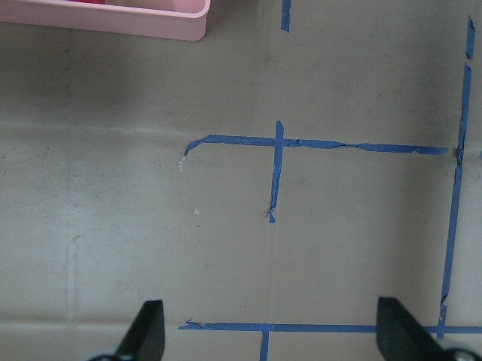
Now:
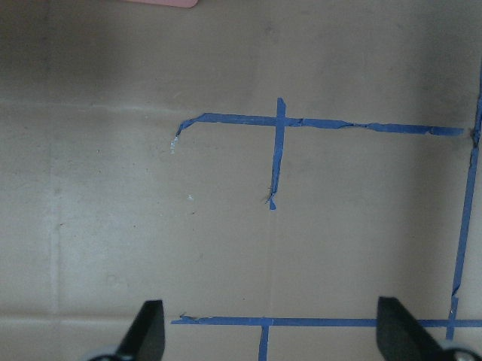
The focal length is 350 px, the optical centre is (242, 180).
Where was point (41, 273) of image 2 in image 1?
[59, 281]
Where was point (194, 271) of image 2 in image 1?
[200, 280]
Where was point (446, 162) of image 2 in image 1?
[432, 178]
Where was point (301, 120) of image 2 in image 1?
[298, 141]
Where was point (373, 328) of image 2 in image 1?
[367, 334]
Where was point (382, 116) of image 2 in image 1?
[373, 137]
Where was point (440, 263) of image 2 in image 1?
[429, 273]
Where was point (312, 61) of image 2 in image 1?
[308, 87]
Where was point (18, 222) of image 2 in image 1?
[39, 235]
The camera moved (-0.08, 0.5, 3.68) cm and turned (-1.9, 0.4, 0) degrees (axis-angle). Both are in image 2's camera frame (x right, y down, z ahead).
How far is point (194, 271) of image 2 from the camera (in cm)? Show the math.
In image 1: (200, 280)
Lens distortion: small
With the camera's turn undone = (200, 280) rotated by (1.9, -0.4, 0) degrees = (198, 268)
Shift in x = 198 − 194 = 4 px, too small to triangulate
Depth by eye ≈ 41.5 cm
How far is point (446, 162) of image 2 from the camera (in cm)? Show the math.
In image 1: (432, 178)
Lens distortion: small
With the camera's turn undone = (432, 178) rotated by (1.9, -0.4, 0) degrees = (429, 166)
Shift in x = 429 − 446 = -17 px
Pixels from centre = 429 − 242 = 187 px
Depth = (focal length × move right − pixels from centre × move ahead) ÷ shift = (350 × (-0.08) − 187 × 3.68) ÷ (-17) = (-28 − 688.16) ÷ (-17) = -716.16 ÷ (-17) = 42.1 cm
